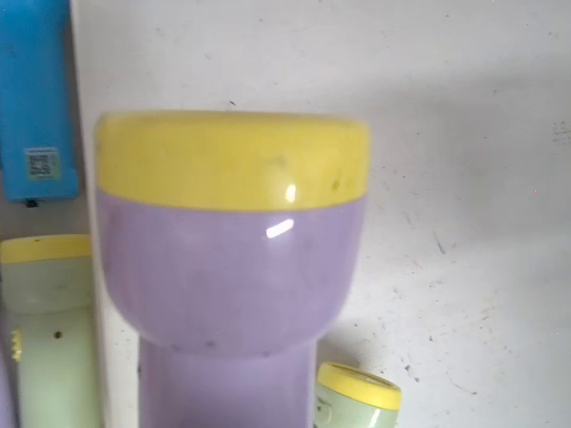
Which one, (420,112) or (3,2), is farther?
(420,112)

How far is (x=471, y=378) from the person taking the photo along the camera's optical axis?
0.29 metres

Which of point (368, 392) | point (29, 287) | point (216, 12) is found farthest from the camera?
point (216, 12)

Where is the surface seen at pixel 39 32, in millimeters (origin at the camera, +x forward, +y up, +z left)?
(187, 85, 123)

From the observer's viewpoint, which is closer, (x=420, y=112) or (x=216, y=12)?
(x=216, y=12)

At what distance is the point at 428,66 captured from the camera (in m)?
0.32

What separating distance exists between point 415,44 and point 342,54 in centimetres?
5.9

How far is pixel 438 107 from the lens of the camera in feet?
1.04

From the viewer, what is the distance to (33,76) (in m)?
0.18

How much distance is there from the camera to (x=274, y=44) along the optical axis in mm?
277

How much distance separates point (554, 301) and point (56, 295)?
338mm

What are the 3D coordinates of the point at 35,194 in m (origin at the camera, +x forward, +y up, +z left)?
(0.181, 0.009, 0.123)

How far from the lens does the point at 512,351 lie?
12.09 inches

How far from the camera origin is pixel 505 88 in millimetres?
340

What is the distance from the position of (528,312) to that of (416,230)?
0.339 feet

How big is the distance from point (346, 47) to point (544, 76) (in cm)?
16.8

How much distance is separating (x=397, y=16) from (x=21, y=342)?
0.31 meters

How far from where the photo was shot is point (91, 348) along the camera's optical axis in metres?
0.18

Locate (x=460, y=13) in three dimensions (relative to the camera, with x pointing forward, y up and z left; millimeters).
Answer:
(335, 139, -126)

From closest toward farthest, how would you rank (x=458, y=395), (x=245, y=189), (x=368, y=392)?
(x=245, y=189) → (x=368, y=392) → (x=458, y=395)

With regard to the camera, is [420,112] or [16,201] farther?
[420,112]

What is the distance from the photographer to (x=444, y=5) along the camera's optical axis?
33.2 cm

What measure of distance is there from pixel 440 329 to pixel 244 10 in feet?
0.79
